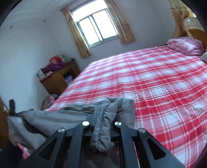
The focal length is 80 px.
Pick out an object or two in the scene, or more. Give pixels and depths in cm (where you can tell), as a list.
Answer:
- curtained window [98,28]
- wooden desk [57,80]: 161.6 cm
- bed [161,84]: 33.2 cm
- folded pink quilt [186,45]

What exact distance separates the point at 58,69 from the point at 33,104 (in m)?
1.082

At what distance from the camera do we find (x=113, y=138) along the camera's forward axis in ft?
0.230

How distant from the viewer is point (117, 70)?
2.270ft

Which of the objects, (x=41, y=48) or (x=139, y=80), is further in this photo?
(x=41, y=48)

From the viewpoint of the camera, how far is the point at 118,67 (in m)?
0.732

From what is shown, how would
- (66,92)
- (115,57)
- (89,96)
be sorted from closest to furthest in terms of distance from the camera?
(89,96) < (66,92) < (115,57)

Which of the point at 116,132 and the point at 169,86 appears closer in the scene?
the point at 116,132

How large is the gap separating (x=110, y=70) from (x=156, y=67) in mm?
436

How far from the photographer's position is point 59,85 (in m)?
1.674

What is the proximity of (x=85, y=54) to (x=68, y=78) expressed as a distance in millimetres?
809

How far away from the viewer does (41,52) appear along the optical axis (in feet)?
5.444

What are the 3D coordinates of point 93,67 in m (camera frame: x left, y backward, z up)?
(0.114, -1.132, 0.311)

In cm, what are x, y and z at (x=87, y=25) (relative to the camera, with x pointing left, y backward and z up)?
(38.0, -169.8, 178.9)

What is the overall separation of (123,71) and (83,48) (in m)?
1.803

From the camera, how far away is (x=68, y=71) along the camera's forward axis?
7.060ft

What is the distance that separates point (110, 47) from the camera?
190.8cm

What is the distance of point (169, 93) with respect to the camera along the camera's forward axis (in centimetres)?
26.5
